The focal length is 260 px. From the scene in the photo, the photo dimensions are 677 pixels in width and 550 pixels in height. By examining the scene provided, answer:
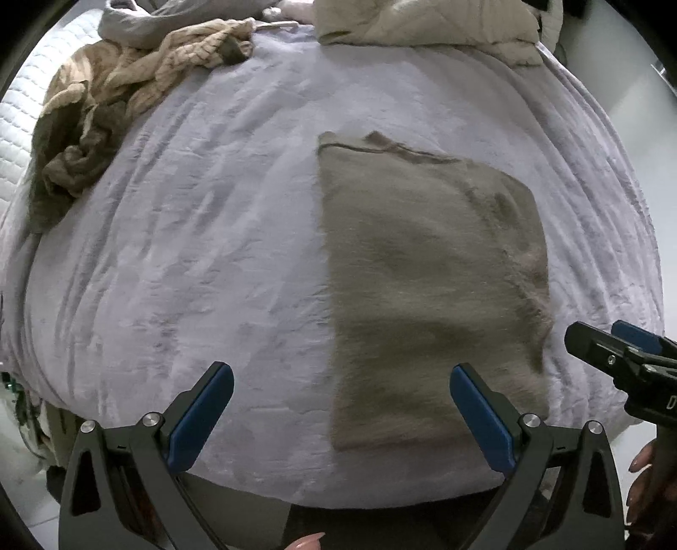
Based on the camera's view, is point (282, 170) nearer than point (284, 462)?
No

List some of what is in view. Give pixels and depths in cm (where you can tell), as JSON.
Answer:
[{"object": "beige quilt", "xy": [423, 25]}, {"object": "lavender bedspread", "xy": [203, 236], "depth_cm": 28.8}, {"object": "fuzzy grey-brown garment", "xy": [427, 275], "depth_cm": 24.1}]

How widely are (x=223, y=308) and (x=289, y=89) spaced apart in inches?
14.00

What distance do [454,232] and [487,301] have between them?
83mm

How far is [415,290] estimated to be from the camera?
23.3 centimetres

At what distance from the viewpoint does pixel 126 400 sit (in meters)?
0.233

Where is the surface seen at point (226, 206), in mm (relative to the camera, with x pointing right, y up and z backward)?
(-138, 99, -296)

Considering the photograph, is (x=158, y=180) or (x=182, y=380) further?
(x=158, y=180)

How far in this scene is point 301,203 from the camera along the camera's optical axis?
285mm

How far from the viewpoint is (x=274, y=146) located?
0.309 metres

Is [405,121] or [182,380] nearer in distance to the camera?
[182,380]

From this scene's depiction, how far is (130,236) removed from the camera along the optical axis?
0.297m

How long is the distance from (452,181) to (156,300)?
1.283 feet

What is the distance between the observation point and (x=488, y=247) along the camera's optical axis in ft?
0.842

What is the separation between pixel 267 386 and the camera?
240mm

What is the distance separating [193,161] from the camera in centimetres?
31.6

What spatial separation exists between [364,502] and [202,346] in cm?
23.6

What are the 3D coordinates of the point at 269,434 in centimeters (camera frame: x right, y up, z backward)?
(-6.6, -14.5, -22.3)
